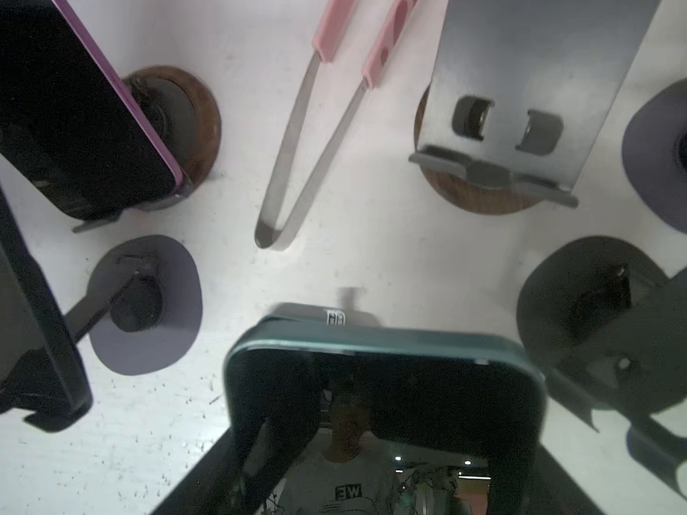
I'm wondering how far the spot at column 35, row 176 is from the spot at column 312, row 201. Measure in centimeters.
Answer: 14.1
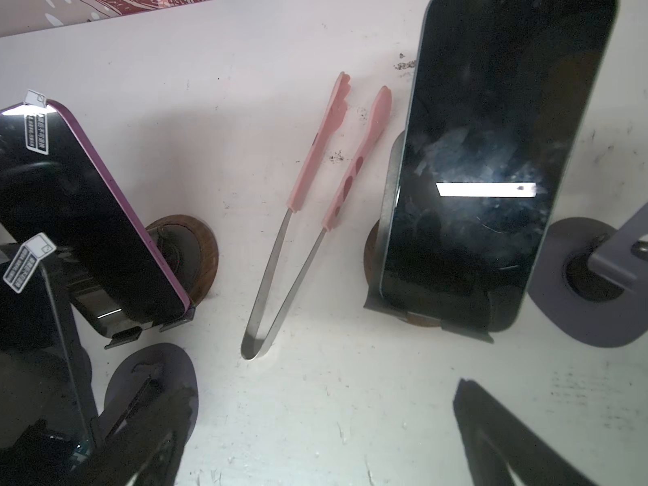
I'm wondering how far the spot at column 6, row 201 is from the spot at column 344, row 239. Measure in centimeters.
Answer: 21.6
